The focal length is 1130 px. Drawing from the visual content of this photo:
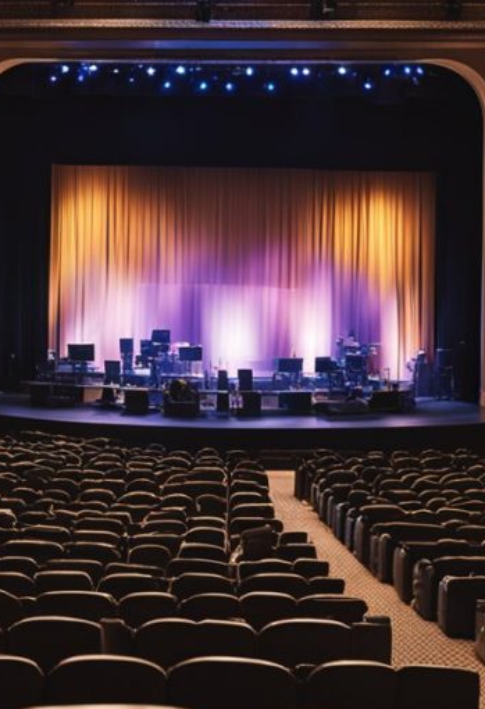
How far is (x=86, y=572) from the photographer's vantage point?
709 cm

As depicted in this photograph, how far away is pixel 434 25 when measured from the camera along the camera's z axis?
18.1m

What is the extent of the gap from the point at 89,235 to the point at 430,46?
880 cm

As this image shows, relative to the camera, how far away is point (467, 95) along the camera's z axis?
68.3ft

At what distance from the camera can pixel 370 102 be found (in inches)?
847

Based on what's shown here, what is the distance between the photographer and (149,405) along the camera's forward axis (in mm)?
19072

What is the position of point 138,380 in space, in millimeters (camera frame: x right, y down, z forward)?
(-1956, 479, 21101)

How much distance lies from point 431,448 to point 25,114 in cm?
1031

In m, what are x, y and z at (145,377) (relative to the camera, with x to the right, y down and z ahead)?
(-1.86, 0.44, 21.53)

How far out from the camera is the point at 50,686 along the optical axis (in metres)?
3.84

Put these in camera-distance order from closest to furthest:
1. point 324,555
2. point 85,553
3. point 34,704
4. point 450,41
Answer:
point 34,704 < point 85,553 < point 324,555 < point 450,41

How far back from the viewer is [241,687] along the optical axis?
3867 mm

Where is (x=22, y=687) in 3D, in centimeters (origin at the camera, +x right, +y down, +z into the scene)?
(-75, 113, 385)

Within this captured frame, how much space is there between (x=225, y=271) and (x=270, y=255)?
1051 mm

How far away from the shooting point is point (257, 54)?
19.2 meters

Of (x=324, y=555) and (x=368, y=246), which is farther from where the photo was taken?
(x=368, y=246)

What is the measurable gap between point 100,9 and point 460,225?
8.80 m

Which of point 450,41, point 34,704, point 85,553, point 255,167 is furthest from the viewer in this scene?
point 255,167

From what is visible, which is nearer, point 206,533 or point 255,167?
point 206,533

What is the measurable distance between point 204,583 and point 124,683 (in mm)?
2739

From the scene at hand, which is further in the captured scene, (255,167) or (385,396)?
(255,167)

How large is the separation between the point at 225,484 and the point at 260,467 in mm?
1978

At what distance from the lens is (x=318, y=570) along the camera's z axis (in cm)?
786
